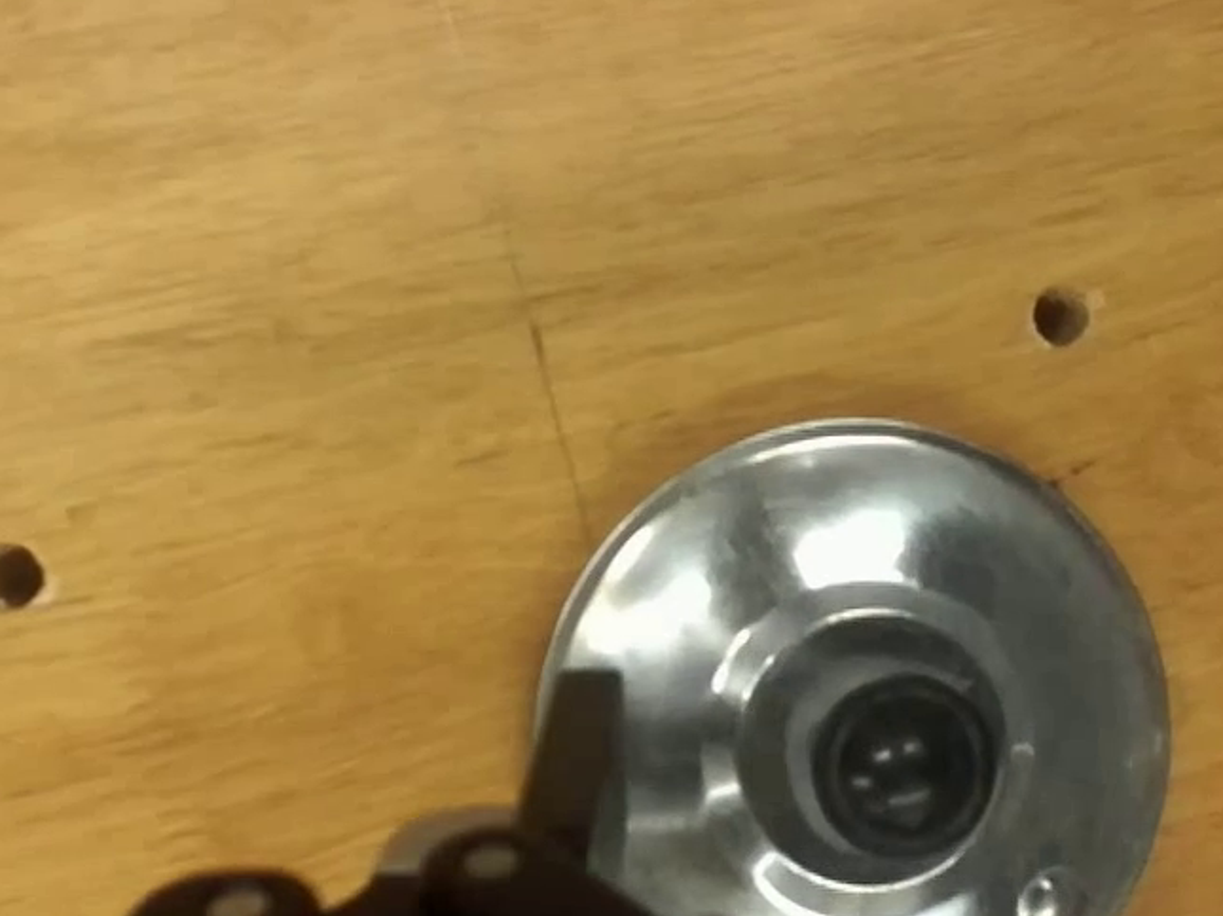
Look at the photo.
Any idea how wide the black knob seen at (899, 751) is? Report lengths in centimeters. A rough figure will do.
roughly 3 cm
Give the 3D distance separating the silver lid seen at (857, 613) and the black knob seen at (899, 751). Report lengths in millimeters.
roughly 22 mm
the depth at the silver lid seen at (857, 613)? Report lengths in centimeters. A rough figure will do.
roughly 21 cm
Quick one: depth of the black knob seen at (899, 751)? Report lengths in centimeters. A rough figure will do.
roughly 21 cm
